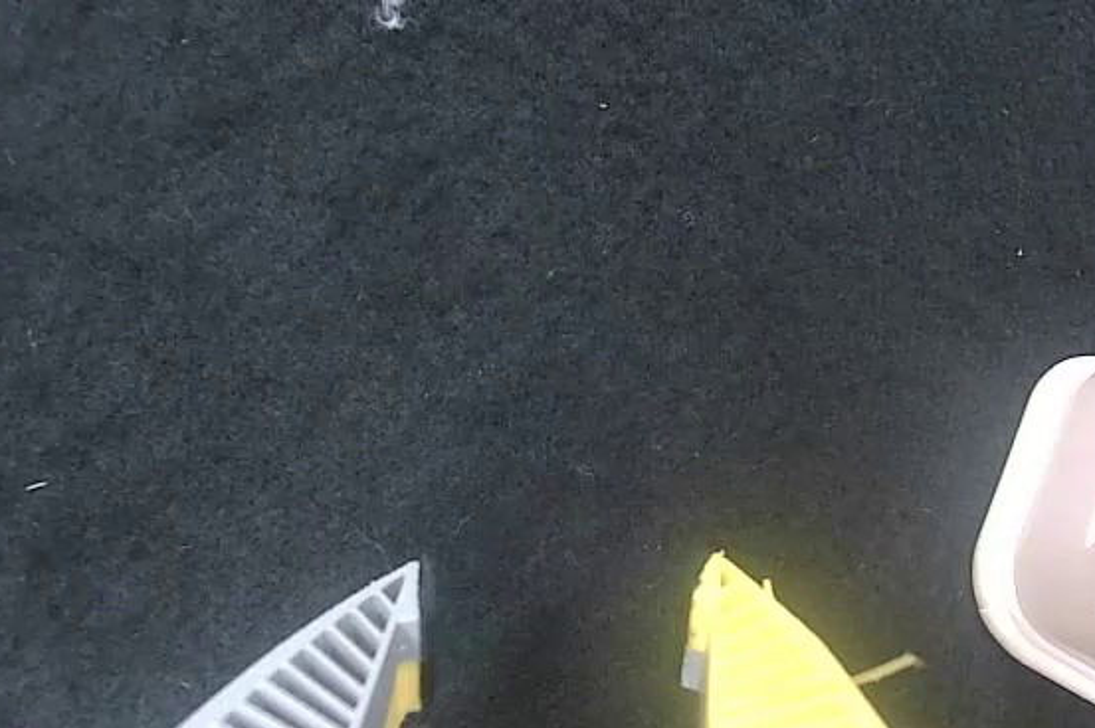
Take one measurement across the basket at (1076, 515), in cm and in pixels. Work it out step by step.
True size ~ 7.3 cm
Edge pixels: (1076, 359), (1076, 693)
Size in pixels = 693 - 359 = 334 px
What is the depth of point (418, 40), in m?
0.20
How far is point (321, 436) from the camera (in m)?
0.17
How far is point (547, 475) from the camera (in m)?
0.18
